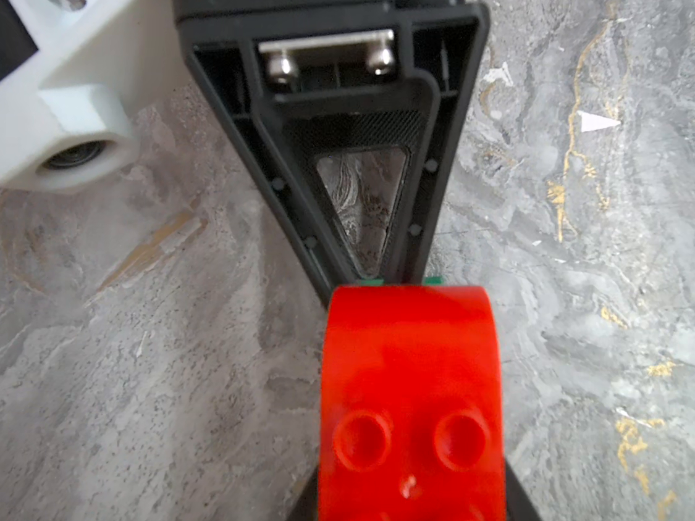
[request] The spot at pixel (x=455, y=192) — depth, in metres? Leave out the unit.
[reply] 0.178
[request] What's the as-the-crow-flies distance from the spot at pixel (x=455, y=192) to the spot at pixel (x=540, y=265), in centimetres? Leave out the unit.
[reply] 4.7
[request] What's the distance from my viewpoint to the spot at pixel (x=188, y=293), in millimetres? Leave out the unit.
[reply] 187
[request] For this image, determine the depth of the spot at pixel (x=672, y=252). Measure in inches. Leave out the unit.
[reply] 6.3
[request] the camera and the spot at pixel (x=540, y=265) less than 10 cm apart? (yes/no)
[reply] no
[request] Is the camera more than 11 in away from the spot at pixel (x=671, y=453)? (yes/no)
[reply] no
